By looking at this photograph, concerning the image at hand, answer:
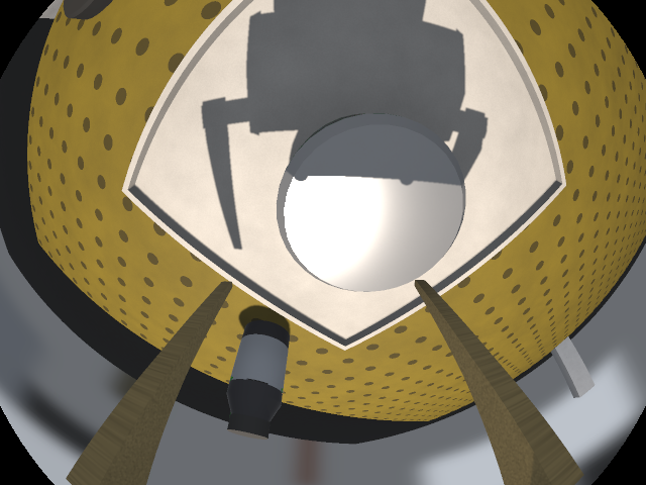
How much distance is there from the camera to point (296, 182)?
0.264 feet

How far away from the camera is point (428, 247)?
9.4cm

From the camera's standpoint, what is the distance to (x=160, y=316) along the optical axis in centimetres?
19.4

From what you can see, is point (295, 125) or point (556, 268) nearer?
point (295, 125)

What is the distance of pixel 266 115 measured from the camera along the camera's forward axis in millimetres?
97

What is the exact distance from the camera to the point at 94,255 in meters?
0.152

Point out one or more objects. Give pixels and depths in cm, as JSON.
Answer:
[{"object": "bottle", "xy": [257, 379], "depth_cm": 13.6}, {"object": "can", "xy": [370, 202], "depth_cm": 8.4}, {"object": "tray", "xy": [311, 82], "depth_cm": 8.8}]

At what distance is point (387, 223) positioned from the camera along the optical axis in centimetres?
8.9

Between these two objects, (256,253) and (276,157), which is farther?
(256,253)

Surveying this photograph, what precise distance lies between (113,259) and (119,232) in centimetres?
4.3

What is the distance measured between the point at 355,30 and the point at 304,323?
0.191 m

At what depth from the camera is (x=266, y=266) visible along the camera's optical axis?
0.479ft

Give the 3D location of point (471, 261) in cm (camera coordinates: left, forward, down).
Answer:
(-10.9, 14.0, 1.4)

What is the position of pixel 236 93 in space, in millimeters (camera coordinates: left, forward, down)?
(43, 90, -74)

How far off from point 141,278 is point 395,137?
23.0cm

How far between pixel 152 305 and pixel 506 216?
32.7cm

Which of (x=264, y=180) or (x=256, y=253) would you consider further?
(x=256, y=253)

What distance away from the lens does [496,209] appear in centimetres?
11.9
